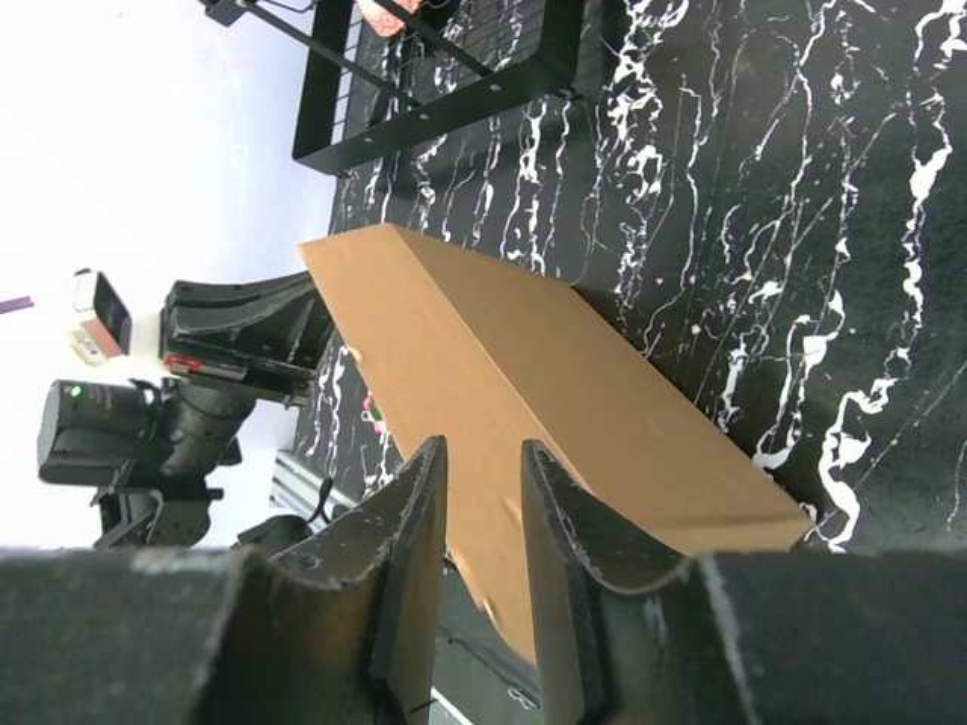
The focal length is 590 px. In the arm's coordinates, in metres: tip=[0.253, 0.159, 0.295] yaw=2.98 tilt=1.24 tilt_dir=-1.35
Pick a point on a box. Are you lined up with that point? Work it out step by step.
Box: pixel (481, 351)
Going straight down, the gripper lands at: (853, 466)
Offset right in the picture ≈ -0.106 m
Offset up in the picture ≈ 0.058 m
Picture right, in the arm's axes = (cos(yaw), sin(yaw)) = (cos(2.98), sin(2.98)) = (-0.987, 0.161)
Picture up, in the arm's axes = (-sin(yaw), cos(yaw)) = (-0.161, -0.987)
Move = offset right × picture right + offset up × picture up = -0.106 × (-0.987, 0.161) + 0.058 × (-0.161, -0.987) = (0.095, -0.074) m
Target = tip + move = (0.253, 0.159) + (0.095, -0.074) = (0.348, 0.085) m
Length of the move = √(0.095² + (-0.074)²) = 0.120 m
Lined up (within 0.02 m)? 0.120 ≥ 0.02, so no
